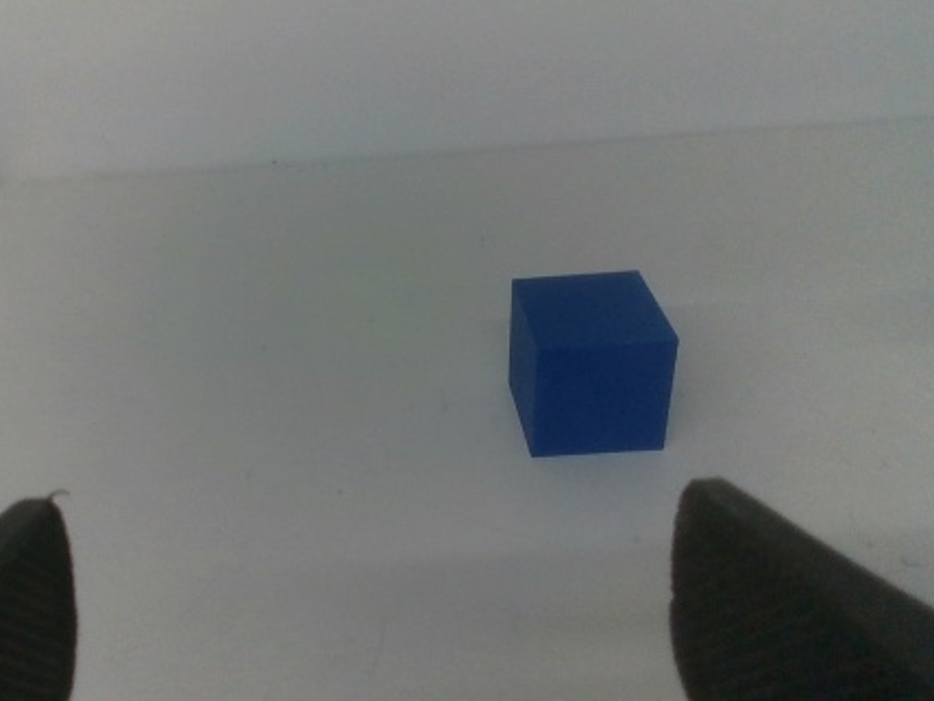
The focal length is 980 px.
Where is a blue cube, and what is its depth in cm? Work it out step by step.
Position in the image: (593, 340)
Edge pixels: (588, 276), (598, 452)
Size in the image = √((598 − 588)² + (452 − 276)²) = 176 px
Actual size ≈ 6.8 cm
Distance = focal length × actual size ÷ size in the image = 980 × 6.8 ÷ 176 = 37.9 cm
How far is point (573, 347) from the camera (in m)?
0.347
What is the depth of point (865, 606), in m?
0.085
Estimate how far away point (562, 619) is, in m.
0.308
